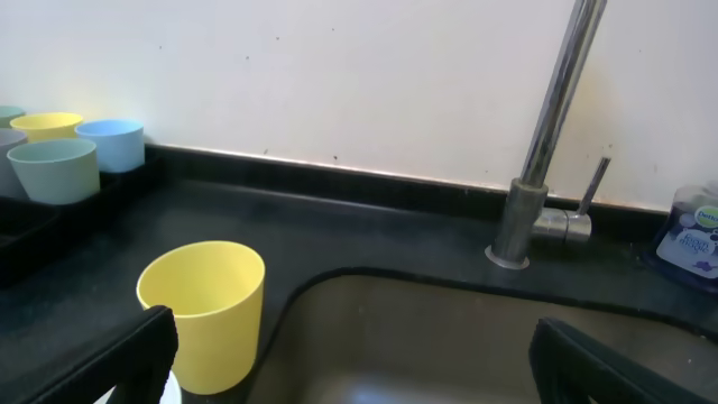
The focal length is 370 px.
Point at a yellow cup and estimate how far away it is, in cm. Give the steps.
Position in the image: (203, 279)
Opposite edges: (184, 246), (245, 374)
Size in the image = √((245 − 184)² + (374 − 246)²) = 142 px
True size ≈ 9.9 cm
Depth = focal length × true size ÷ size in the image = 370 × 9.9 ÷ 142 = 25.8 cm
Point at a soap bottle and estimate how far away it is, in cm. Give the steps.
Position in the image: (681, 256)
Opposite edges: (681, 187), (681, 281)
Size in the image = 281 − 187 = 94 px
True size ≈ 10.6 cm
Depth = focal length × true size ÷ size in the image = 370 × 10.6 ÷ 94 = 41.7 cm
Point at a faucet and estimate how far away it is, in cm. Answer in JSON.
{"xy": [530, 219], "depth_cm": 38.1}
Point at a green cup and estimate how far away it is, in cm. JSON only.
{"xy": [56, 168], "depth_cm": 36.7}
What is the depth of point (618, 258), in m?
0.442
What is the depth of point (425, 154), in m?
0.483
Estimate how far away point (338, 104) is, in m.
0.470
